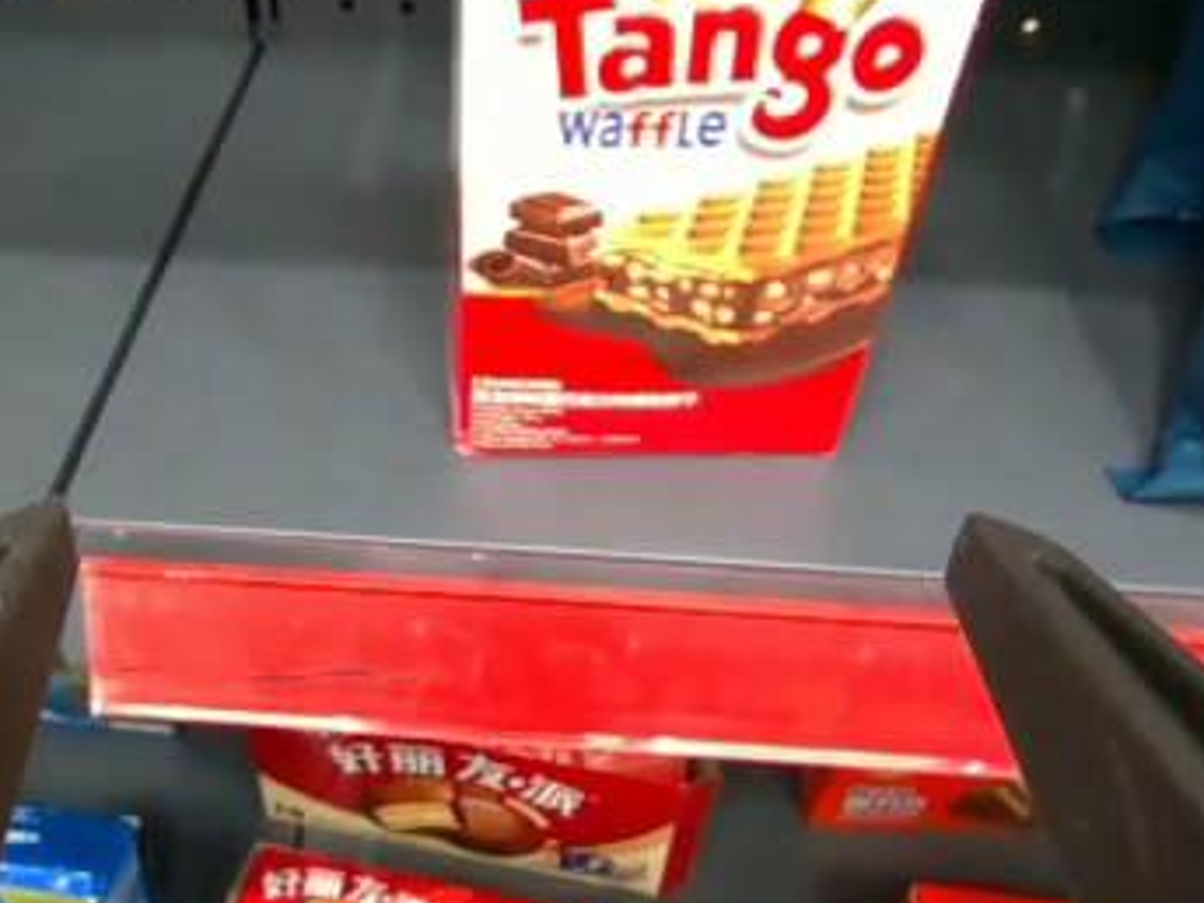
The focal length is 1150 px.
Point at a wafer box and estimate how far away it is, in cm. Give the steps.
Pixel: (708, 194)
Opposite edges: (460, 203), (918, 203)
Apparent span = 918 - 460 = 458 px
Physical span ~ 10.0 cm
Depth = focal length * physical span / apparent span = 1150 * 10.0 / 458 = 25.1 cm
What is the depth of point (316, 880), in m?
0.551
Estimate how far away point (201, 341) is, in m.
0.342
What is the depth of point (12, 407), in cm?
32.3
